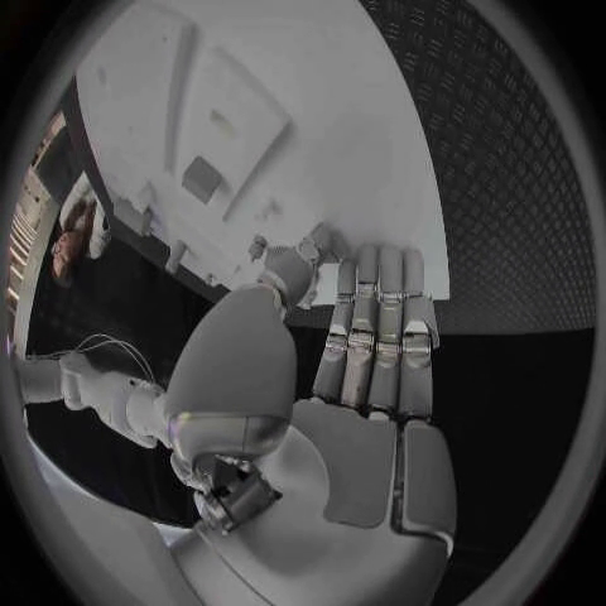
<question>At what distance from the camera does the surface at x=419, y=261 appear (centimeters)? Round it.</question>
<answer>10 cm</answer>
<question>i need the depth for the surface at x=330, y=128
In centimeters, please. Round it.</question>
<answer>6 cm</answer>
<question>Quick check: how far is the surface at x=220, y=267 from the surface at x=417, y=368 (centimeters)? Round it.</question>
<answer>24 cm</answer>
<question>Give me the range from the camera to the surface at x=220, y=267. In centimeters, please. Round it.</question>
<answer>22 cm</answer>
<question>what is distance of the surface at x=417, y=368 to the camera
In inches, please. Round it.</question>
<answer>3 in</answer>
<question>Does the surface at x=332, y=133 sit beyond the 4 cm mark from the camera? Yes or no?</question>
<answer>yes</answer>
